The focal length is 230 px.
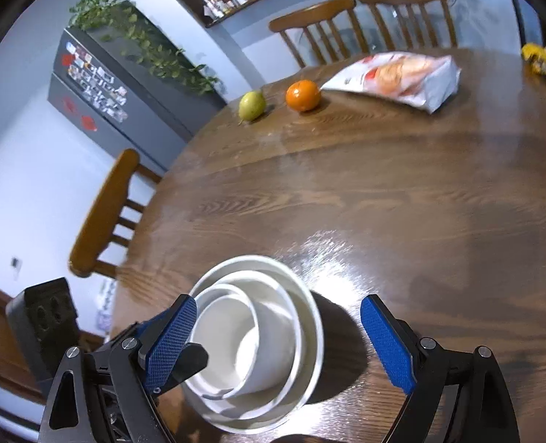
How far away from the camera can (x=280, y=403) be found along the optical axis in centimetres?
10.9

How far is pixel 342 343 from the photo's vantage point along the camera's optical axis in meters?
0.157

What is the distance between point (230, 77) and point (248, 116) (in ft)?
3.412

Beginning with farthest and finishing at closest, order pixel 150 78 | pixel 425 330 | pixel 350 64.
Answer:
pixel 150 78 > pixel 350 64 > pixel 425 330

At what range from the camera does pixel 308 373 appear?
116mm

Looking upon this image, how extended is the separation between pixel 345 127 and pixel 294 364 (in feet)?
0.964

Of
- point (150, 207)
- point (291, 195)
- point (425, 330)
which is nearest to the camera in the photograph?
point (425, 330)

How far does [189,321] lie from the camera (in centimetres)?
10.0

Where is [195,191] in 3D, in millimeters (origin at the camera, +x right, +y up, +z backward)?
(-150, 58, -418)

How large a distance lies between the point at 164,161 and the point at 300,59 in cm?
106.8

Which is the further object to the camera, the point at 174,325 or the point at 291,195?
the point at 291,195

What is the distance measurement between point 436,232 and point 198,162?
47.7 centimetres

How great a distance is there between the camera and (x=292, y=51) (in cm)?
89.6

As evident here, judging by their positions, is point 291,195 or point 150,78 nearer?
point 291,195

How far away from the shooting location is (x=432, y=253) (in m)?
0.154

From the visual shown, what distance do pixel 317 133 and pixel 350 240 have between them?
186 millimetres

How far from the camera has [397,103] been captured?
0.262m

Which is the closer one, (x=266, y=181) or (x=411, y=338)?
(x=411, y=338)

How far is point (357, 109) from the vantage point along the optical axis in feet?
0.979

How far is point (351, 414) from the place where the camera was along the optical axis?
11.9 centimetres

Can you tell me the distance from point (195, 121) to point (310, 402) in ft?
4.653

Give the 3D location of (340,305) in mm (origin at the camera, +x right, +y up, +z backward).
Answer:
(57, -70, -176)

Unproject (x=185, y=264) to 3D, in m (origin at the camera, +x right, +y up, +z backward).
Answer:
(-0.133, -0.063, -0.320)
